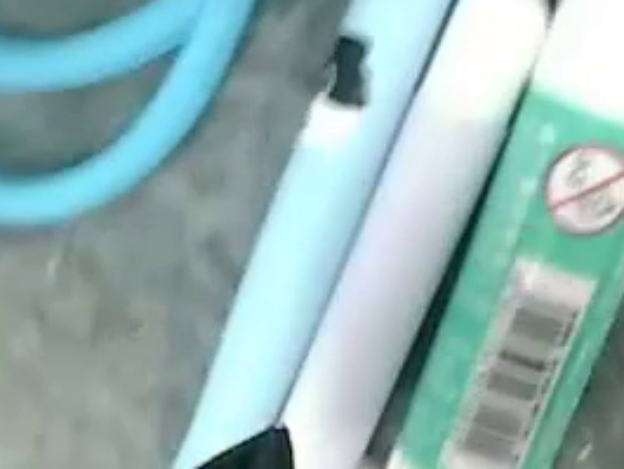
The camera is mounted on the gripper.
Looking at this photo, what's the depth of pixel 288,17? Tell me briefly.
About 13.0 cm.
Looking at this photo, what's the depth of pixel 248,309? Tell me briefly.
About 13.4 cm.
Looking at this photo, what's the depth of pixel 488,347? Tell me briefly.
About 12.3 cm.
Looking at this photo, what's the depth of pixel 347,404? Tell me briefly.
About 13.4 cm.
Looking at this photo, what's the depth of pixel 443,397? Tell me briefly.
About 12.7 cm.
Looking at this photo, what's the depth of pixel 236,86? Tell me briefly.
About 13.3 cm.
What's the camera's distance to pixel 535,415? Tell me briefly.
It's 12.1 cm away.
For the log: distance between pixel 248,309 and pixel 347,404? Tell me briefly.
About 1.7 cm apart.
